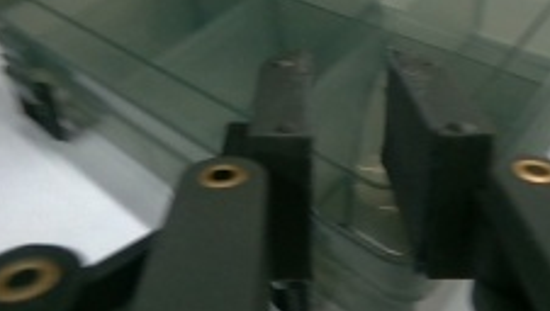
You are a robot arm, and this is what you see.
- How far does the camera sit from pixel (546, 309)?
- 5.8 cm
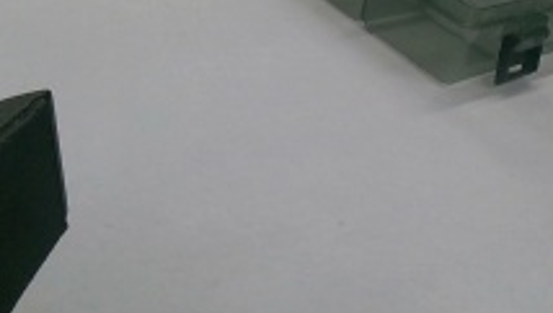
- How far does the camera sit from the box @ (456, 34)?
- 24.4 cm
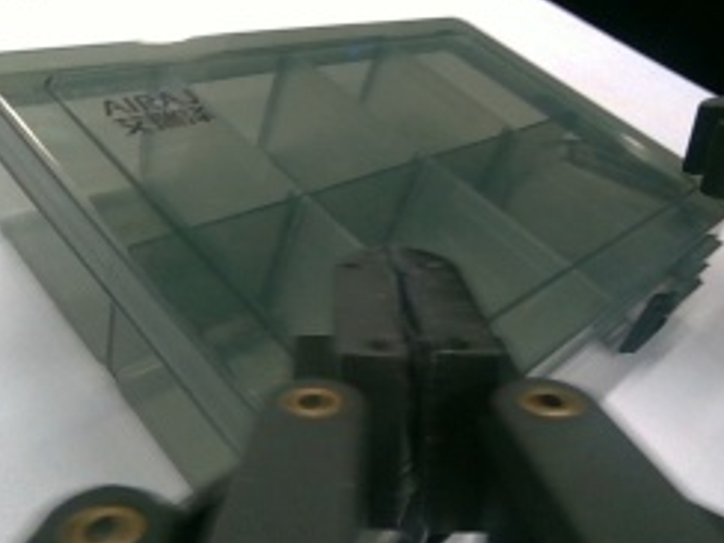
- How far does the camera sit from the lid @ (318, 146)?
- 17.8 cm
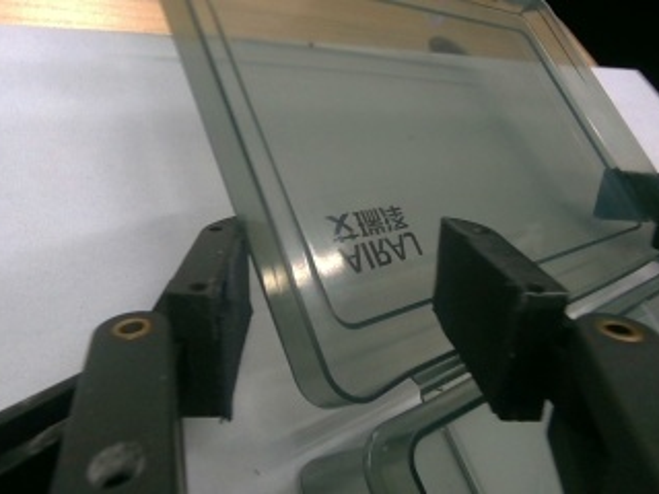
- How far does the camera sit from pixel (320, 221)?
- 13.4 cm
